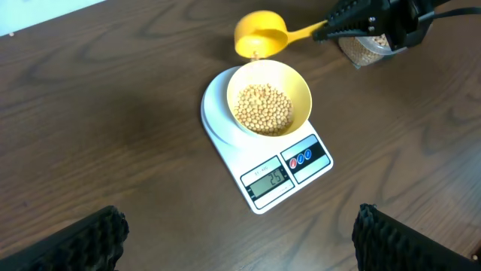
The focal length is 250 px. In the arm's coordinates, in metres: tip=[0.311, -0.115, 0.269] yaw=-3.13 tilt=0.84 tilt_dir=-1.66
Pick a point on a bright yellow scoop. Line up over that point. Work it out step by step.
Bright yellow scoop: at (258, 34)
Spot straight below the gripper: (219, 230)
Error right in the image ~ 0.032 m
Error up in the image ~ 0.207 m
Image right, in the arm's axes = (cos(yaw), sin(yaw)) = (cos(-3.13), sin(-3.13)) = (-1.000, -0.012)
Image up, in the arm's axes = (-sin(yaw), cos(yaw)) = (0.012, -1.000)
Move = error right * image right + error up * image up = 0.032 * (-1.000, -0.012) + 0.207 * (0.012, -1.000) = (-0.030, -0.207) m
Target = tip + move = (0.311, -0.115) + (-0.030, -0.207) = (0.281, -0.322) m
Length of the move = sqrt((-0.030)**2 + (-0.207)**2) = 0.209 m
Already lined up (within 0.02 m)? 0.209 >= 0.02, so no
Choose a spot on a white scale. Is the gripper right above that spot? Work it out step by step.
White scale: at (267, 169)
Spot straight below the gripper: (219, 230)
Error right in the image ~ 0.069 m
Error up in the image ~ 0.084 m
Image right, in the arm's axes = (cos(yaw), sin(yaw)) = (cos(-3.13), sin(-3.13)) = (-1.000, -0.012)
Image up, in the arm's axes = (-sin(yaw), cos(yaw)) = (0.012, -1.000)
Move = error right * image right + error up * image up = 0.069 * (-1.000, -0.012) + 0.084 * (0.012, -1.000) = (-0.068, -0.085) m
Target = tip + move = (0.311, -0.115) + (-0.068, -0.085) = (0.243, -0.200) m
Length of the move = sqrt((-0.068)**2 + (-0.085)**2) = 0.109 m
Lined up (within 0.02 m)? 0.109 >= 0.02, so no
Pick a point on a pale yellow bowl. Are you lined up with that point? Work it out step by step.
Pale yellow bowl: at (268, 98)
Spot straight below the gripper: (219, 230)
Error right in the image ~ 0.068 m
Error up in the image ~ 0.190 m
Image right, in the arm's axes = (cos(yaw), sin(yaw)) = (cos(-3.13), sin(-3.13)) = (-1.000, -0.012)
Image up, in the arm's axes = (-sin(yaw), cos(yaw)) = (0.012, -1.000)
Move = error right * image right + error up * image up = 0.068 * (-1.000, -0.012) + 0.190 * (0.012, -1.000) = (-0.066, -0.191) m
Target = tip + move = (0.311, -0.115) + (-0.066, -0.191) = (0.245, -0.306) m
Length of the move = sqrt((-0.066)**2 + (-0.191)**2) = 0.202 m
Lined up (within 0.02 m)? 0.202 >= 0.02, so no
